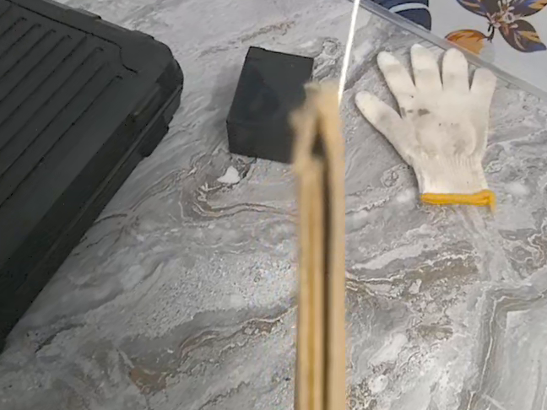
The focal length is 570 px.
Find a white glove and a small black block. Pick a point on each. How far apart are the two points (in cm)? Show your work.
White glove: pixel (436, 129), depth ~ 59.8 cm
Small black block: pixel (273, 80), depth ~ 56.7 cm
Difference across the image ~ 17.4 cm
Depth difference = 59.8 - 56.7 = 3.1 cm
Distance = sqrt(difference across the image**2 + depth difference**2) = sqrt(17.4**2 + 3.1**2) = 17.7 cm
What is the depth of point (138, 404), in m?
0.431
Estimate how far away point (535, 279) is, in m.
0.521
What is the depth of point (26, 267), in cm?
42.8
